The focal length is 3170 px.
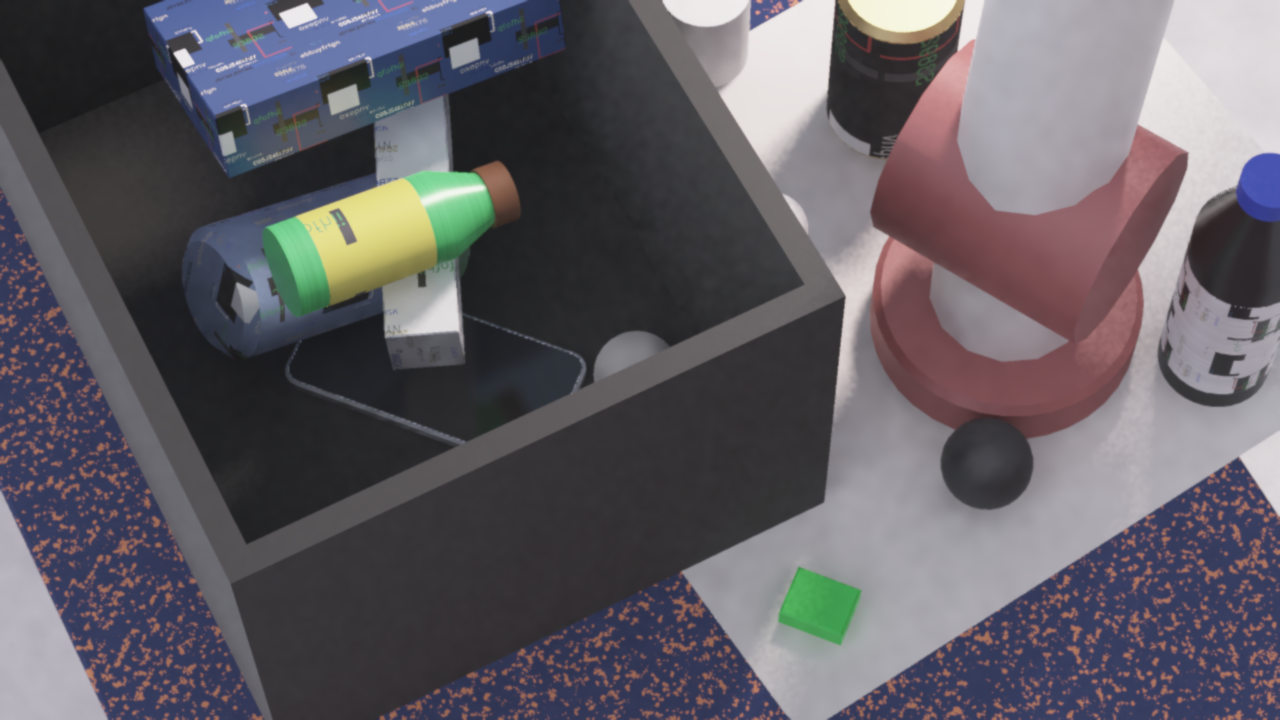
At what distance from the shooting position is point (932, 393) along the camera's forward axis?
1603 millimetres

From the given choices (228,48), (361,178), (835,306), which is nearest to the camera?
(835,306)

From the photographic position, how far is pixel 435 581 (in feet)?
4.770

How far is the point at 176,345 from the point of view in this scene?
1649 millimetres

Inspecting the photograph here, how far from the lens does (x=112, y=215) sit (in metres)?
1.685

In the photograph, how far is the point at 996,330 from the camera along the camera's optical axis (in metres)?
1.580

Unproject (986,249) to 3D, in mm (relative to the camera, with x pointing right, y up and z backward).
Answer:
(163, 52, -1497)

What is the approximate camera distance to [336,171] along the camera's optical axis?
169.7 centimetres

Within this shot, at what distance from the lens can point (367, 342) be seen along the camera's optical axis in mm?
1640

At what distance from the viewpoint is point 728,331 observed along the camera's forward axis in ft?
4.610

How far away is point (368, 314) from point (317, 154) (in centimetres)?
13.3

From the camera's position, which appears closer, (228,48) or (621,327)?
(228,48)

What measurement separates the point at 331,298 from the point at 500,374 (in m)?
0.154

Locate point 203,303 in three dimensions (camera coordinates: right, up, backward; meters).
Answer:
(-0.218, 0.028, -1.582)

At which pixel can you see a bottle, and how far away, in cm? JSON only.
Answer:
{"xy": [385, 234], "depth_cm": 150.0}

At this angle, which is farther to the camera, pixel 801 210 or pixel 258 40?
pixel 801 210

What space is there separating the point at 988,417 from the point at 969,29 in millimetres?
252

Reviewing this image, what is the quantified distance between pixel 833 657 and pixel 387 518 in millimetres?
295
